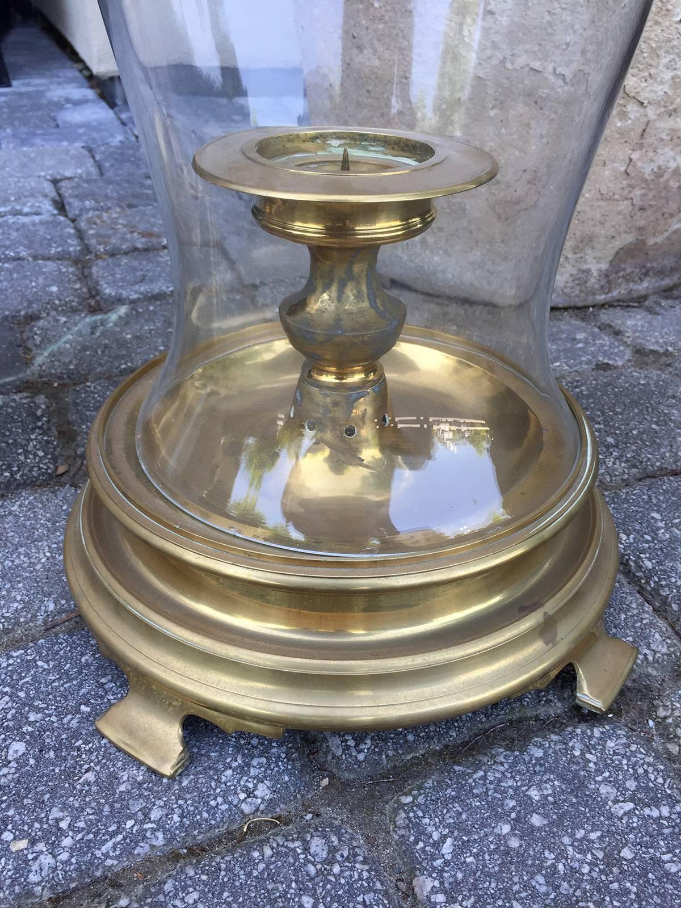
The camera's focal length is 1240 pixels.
The estimated distance from the polished brass base at (329,610) to the turned brass stem at (343,313) is 0.15 m.
Edge to edge, the brass hurricane stand spans 0.30 m.
A grasp on the turned brass stem requires a jaw opening of about 0.06 m.
The estimated width of the polished brass base at (329,610) is 0.27 m.
Judging by eye, the scalloped brass foot at (162,724) is 0.59 m from the camera.
Seen from the camera, the turned brass stem lies at a depth of 0.63 m.
